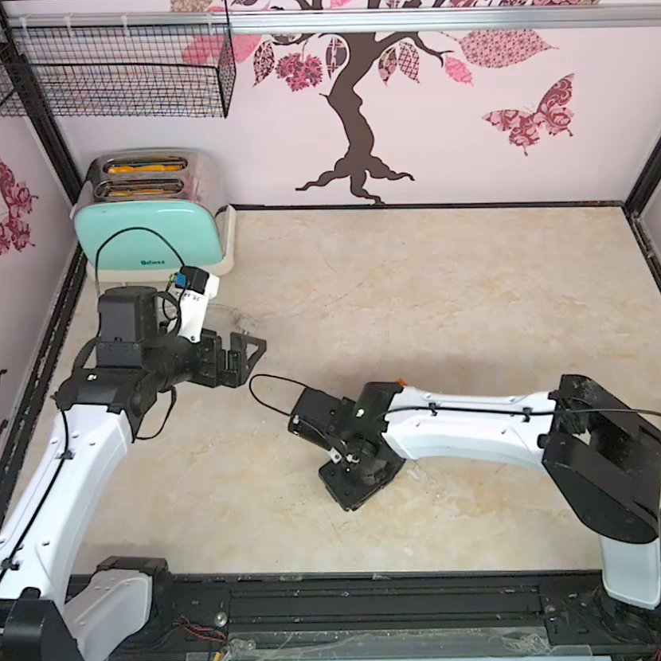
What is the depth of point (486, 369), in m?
0.988
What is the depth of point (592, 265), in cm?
114.0
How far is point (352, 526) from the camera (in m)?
0.832
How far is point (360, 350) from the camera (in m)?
1.019
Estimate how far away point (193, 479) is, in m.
0.879
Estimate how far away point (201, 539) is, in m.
0.828
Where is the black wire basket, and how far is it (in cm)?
(174, 52), 95.0 cm
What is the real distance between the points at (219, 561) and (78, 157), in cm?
81.5
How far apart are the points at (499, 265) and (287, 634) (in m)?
0.726
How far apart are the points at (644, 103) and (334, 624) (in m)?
1.034
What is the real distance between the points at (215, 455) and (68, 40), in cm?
70.5
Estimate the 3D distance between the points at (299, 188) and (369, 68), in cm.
30.9
